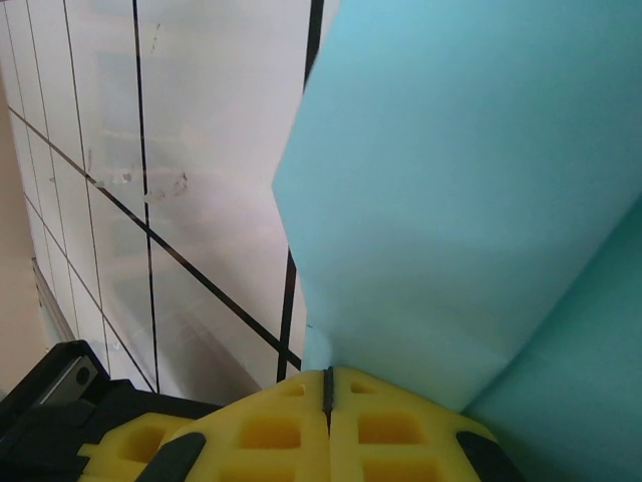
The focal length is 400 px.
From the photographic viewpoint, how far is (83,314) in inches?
13.44

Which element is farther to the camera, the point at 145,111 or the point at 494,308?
the point at 145,111

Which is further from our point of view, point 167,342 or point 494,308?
point 167,342

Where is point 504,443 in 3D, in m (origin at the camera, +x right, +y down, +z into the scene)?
(0.031, 0.033, 0.066)

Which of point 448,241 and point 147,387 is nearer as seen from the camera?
point 448,241

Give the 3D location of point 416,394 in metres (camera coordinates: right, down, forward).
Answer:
(0.019, 0.029, 0.077)

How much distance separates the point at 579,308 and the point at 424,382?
3.2 centimetres

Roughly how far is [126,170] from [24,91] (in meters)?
0.26

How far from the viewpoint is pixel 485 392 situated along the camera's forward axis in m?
0.07

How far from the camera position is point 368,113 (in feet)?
0.24

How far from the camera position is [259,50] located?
0.311 feet

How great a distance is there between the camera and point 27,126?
14.53 inches

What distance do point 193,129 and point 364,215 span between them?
76 mm

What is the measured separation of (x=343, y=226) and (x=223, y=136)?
0.05m

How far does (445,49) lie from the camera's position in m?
0.06

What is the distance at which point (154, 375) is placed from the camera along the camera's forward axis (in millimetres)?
213

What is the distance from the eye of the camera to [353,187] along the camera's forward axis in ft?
0.26

